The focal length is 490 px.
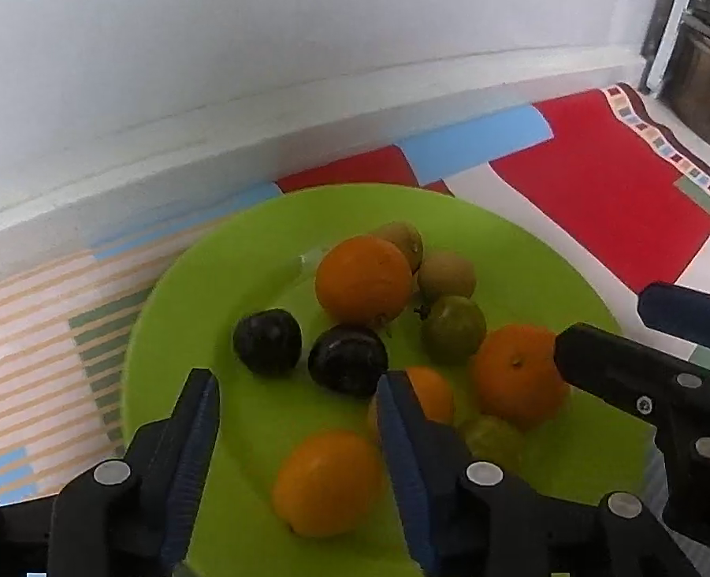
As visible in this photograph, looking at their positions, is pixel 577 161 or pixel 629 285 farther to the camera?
pixel 577 161

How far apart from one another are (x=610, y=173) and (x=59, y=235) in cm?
38.6

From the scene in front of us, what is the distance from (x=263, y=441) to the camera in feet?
0.570

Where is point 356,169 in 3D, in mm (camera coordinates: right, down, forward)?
(2, -70, 280)

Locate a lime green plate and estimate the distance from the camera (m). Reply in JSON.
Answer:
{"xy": [225, 278], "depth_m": 0.210}

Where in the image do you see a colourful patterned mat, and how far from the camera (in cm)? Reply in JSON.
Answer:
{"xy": [603, 189], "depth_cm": 33.0}

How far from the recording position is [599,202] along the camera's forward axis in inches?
12.52

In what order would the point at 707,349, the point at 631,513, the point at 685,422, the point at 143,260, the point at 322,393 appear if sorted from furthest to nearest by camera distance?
the point at 707,349 > the point at 143,260 > the point at 322,393 > the point at 685,422 > the point at 631,513

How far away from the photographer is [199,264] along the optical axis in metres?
0.208

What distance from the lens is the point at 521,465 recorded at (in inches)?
7.02

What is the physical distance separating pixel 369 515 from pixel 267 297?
4.14 inches

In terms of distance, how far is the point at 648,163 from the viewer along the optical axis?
0.376 meters

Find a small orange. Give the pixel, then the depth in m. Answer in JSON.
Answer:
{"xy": [328, 485], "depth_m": 0.140}

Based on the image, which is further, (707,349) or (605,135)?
(605,135)

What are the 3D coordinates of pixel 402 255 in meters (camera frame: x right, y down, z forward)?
(0.020, -0.014, 0.205)

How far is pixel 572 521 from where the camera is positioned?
0.075 meters

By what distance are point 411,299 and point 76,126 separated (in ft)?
0.578

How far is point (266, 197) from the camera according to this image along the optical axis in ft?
0.825

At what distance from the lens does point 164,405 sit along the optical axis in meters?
0.165

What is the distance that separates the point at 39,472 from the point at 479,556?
0.168m
